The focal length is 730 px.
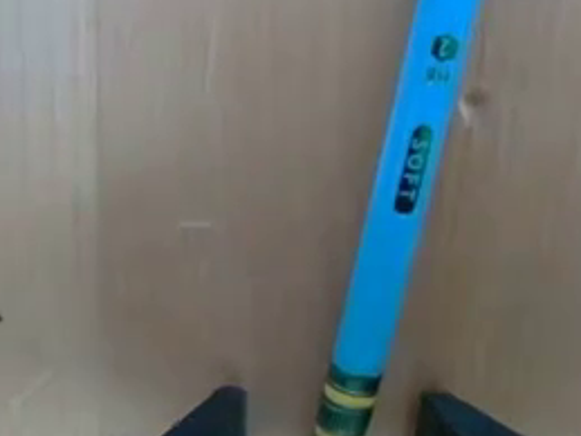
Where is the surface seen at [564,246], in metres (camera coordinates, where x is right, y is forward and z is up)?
(0.033, 0.088, -0.004)

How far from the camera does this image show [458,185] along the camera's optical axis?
0.284ft

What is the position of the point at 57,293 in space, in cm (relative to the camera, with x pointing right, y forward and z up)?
(-2.9, 8.8, -0.9)

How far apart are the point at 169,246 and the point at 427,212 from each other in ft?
0.103

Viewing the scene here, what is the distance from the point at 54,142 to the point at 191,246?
20 mm

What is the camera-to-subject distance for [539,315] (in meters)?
0.090

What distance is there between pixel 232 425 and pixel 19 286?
0.031 meters

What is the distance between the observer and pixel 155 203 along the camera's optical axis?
8.6 cm

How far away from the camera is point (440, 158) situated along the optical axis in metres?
0.087

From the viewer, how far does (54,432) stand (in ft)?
0.302

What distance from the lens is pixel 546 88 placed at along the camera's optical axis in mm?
85

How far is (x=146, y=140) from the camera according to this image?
85mm

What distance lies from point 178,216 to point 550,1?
0.156 ft

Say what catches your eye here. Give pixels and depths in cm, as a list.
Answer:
- blue pencil [407, 156]: 8.6 cm

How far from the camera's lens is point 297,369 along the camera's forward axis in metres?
0.091
